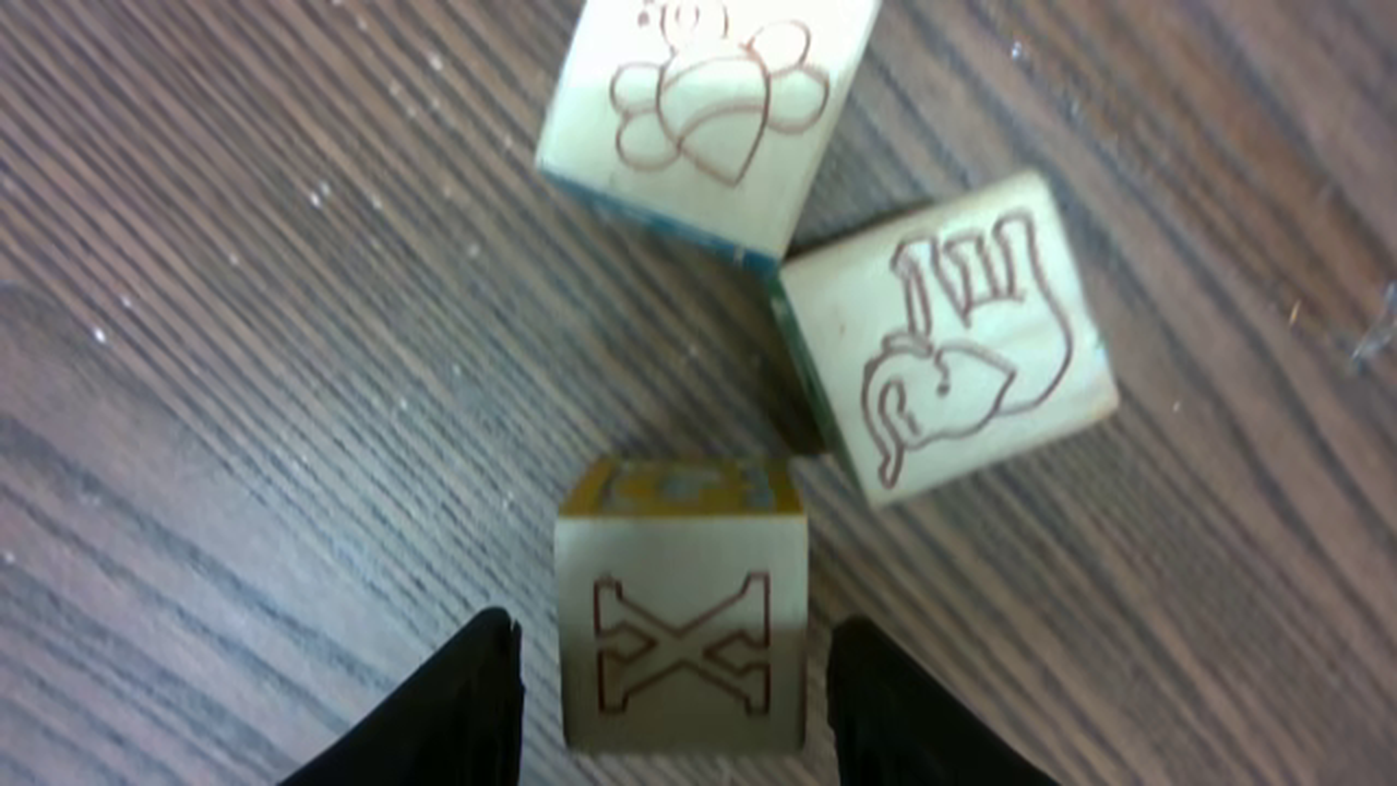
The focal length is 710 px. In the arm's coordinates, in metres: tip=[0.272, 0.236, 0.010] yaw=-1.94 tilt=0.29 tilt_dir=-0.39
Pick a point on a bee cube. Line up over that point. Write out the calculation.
Bee cube: pixel (682, 553)
Spot straight below the gripper: (690, 649)
Gap right in the image ≈ 0.000 m
Gap up in the image ≈ 0.017 m
Image right, in the arm's axes = (cos(yaw), sin(yaw)) = (cos(-1.94), sin(-1.94)) = (-0.361, -0.933)
Image up, in the arm's axes = (-sin(yaw), cos(yaw)) = (0.933, -0.361)
Move = gap right × image right + gap up × image up = 0.000 × (-0.361, -0.933) + 0.017 × (0.933, -0.361) = (0.016, -0.006) m
Target = tip + move = (0.272, 0.236) + (0.016, -0.006) = (0.288, 0.230) m
Length of the move = √(0.016² + (-0.006)²) = 0.017 m
Lined up before the move (within 0.02 m)? 0.017 < 0.02, so yes
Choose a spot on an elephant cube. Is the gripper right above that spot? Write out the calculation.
Elephant cube: pixel (948, 348)
Spot straight below the gripper: (690, 649)
Gap right in the image ≈ 0.029 m
Gap up in the image ≈ 0.041 m
Image right, in the arm's axes = (cos(yaw), sin(yaw)) = (cos(-1.94), sin(-1.94)) = (-0.361, -0.933)
Image up, in the arm's axes = (-sin(yaw), cos(yaw)) = (0.933, -0.361)
Move = gap right × image right + gap up × image up = 0.029 × (-0.361, -0.933) + 0.041 × (0.933, -0.361) = (0.028, -0.042) m
Target = tip + move = (0.272, 0.236) + (0.028, -0.042) = (0.300, 0.194) m
Length of the move = √(0.028² + (-0.042)²) = 0.050 m
Lined up (within 0.02 m)? 0.050 ≥ 0.02, so no
